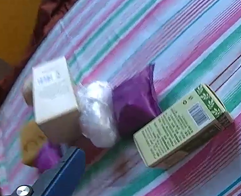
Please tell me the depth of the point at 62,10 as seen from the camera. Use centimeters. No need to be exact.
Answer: About 53 centimeters.
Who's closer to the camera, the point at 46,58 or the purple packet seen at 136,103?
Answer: That's the purple packet seen at 136,103.
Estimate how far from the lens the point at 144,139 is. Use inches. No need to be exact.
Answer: Maybe 6 inches.
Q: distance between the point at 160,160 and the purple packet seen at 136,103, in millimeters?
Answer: Close to 55 millimeters.
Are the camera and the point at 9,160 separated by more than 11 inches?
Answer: yes
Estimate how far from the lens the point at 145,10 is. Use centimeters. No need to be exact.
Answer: It's 26 centimeters away.
